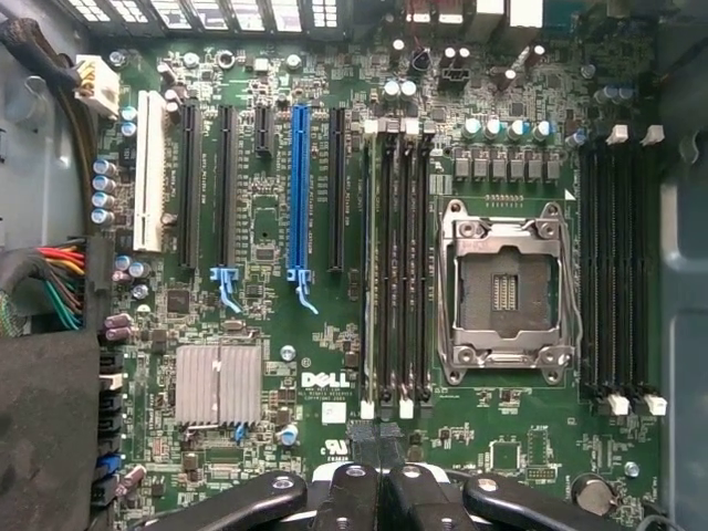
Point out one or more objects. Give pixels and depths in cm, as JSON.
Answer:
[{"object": "CPU socket", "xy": [506, 290], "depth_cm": 24.8}]

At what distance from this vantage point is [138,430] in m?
0.242

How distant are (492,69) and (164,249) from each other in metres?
0.216

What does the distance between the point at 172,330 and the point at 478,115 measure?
21.5 centimetres

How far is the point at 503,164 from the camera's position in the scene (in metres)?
0.247

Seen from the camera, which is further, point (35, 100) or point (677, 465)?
point (677, 465)

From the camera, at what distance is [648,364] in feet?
0.814

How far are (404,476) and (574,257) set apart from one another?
201 millimetres

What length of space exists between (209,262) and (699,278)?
265 millimetres

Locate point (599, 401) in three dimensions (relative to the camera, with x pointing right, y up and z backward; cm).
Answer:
(13.3, -7.0, -23.3)

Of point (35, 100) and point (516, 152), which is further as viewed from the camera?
point (516, 152)

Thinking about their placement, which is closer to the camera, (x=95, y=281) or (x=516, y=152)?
(x=95, y=281)

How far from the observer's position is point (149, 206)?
234 mm

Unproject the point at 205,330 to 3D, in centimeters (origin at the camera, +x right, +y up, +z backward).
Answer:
(-8.3, -3.4, -24.5)

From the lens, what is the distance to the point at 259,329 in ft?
0.805

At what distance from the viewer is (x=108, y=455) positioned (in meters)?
0.238

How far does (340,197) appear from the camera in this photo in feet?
0.805

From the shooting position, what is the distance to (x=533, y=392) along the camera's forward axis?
248 mm
